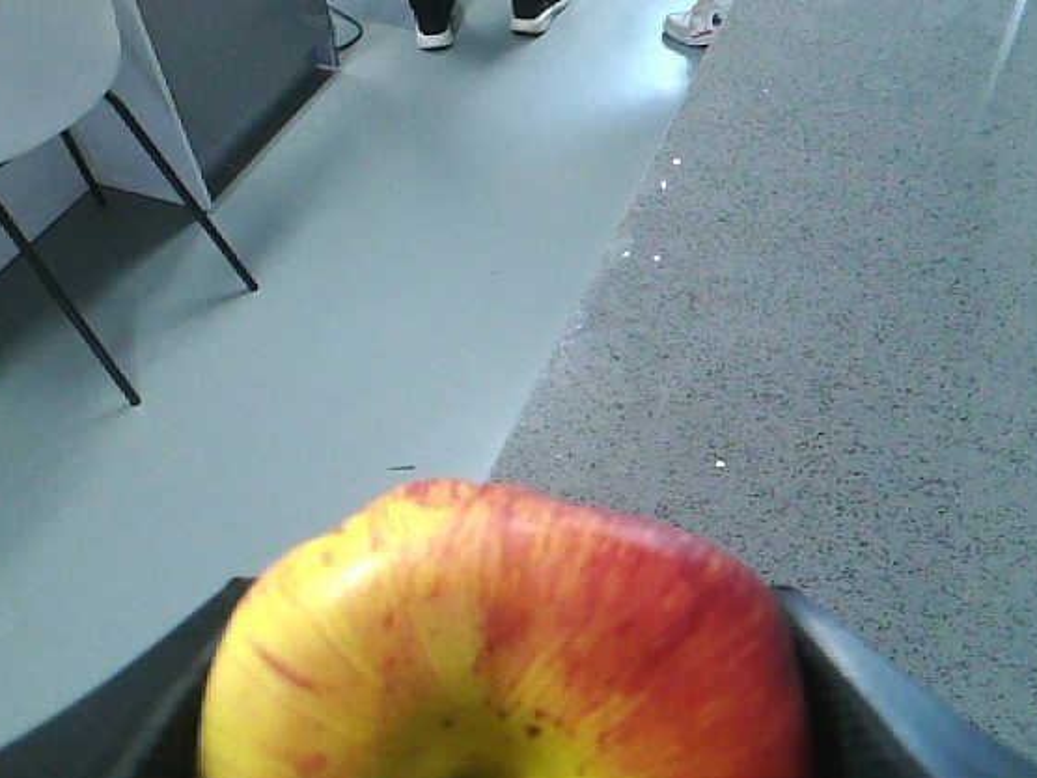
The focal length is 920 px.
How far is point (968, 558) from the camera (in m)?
0.51
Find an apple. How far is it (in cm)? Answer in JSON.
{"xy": [493, 689], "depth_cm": 8.8}
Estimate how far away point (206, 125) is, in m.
2.12
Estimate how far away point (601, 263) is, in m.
0.68
